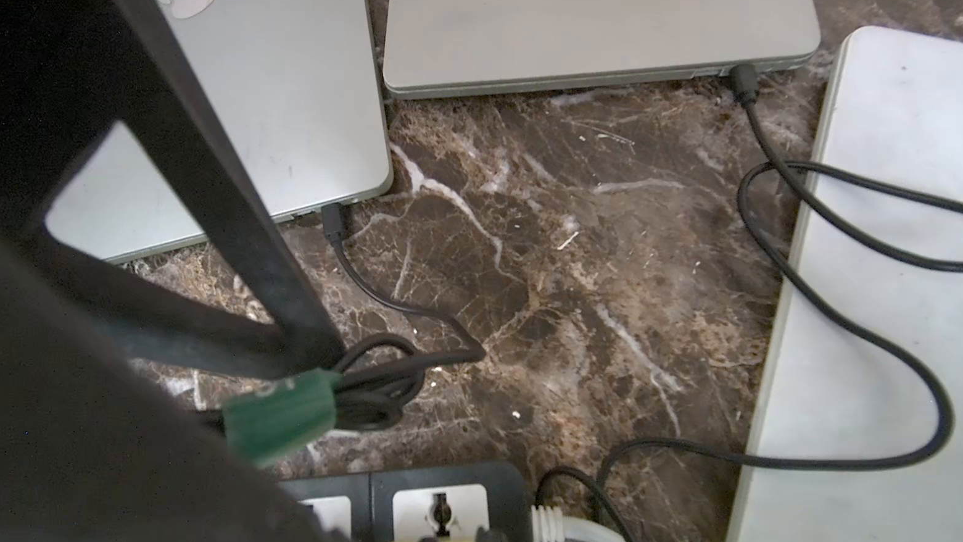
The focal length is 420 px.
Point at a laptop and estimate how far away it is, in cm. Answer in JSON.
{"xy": [501, 22], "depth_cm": 21.7}
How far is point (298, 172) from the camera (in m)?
0.210
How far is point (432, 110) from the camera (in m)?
0.225
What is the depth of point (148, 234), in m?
0.212
